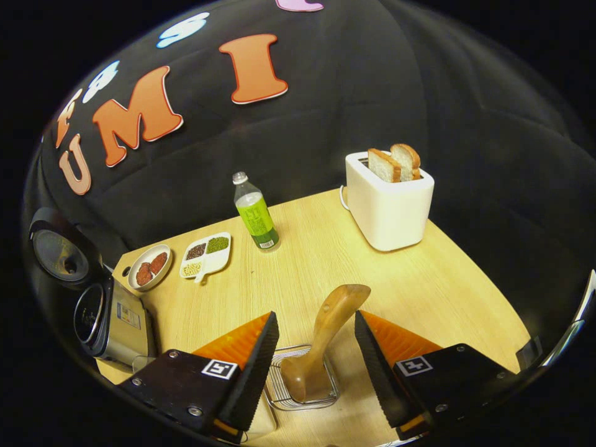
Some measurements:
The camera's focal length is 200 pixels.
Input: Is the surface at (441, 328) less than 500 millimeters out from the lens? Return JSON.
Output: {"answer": true}
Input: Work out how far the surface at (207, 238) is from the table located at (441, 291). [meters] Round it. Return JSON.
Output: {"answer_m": 0.61}
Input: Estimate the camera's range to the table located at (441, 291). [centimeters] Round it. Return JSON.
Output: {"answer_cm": 26}
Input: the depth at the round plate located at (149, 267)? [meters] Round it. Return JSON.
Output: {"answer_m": 0.50}
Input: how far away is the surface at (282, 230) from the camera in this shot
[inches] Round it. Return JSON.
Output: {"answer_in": 21}
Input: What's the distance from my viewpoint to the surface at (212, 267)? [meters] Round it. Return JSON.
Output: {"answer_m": 0.45}
